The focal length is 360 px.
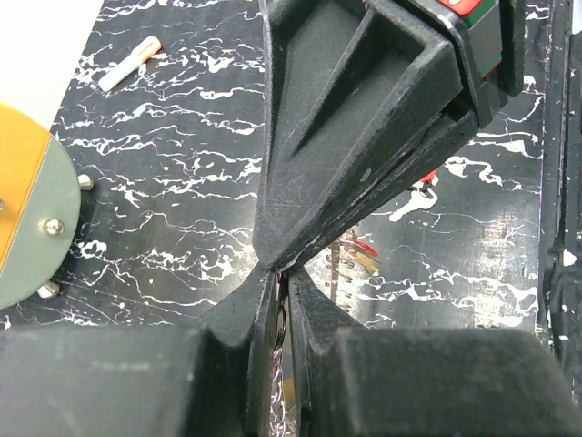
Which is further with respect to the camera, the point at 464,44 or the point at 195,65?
the point at 195,65

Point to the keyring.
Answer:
(347,264)

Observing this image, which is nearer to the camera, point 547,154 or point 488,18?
point 488,18

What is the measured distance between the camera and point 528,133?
1.208ft

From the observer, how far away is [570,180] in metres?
0.35

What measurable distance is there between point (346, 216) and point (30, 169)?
439mm

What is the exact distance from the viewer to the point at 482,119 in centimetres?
11.3

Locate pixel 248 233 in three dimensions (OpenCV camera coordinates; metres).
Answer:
(-0.042, 0.015, 0.425)

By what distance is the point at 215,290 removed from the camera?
1.362 ft

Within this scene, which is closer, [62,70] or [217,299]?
[217,299]

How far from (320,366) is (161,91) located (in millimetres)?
572

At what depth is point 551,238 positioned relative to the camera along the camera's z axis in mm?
336

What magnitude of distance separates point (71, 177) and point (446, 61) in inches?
19.65

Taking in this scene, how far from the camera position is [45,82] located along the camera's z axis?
59.0 centimetres

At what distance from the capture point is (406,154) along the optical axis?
0.353 feet

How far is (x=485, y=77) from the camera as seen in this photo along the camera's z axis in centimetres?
9.7

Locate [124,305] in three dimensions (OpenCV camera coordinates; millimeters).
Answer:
(-201, 106, 444)

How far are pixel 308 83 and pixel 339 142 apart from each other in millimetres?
24
